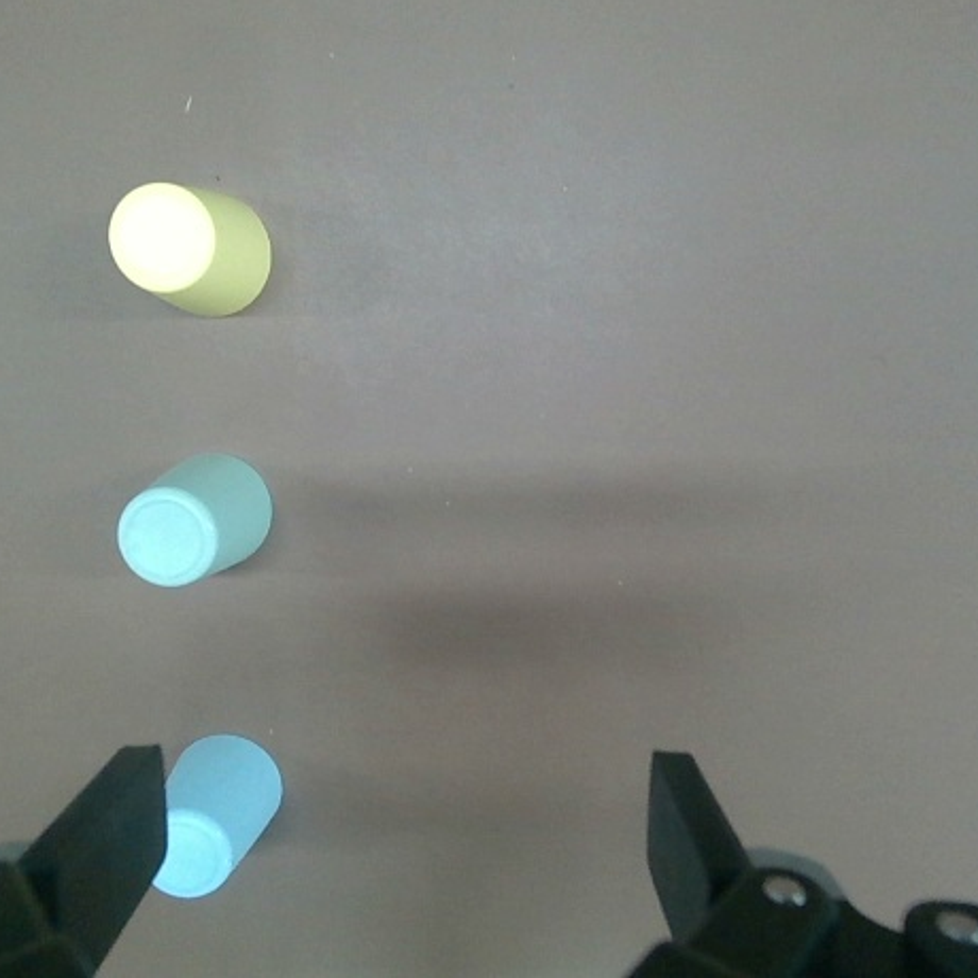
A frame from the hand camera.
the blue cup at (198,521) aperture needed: 6.2 cm
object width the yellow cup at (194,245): 6.4 cm
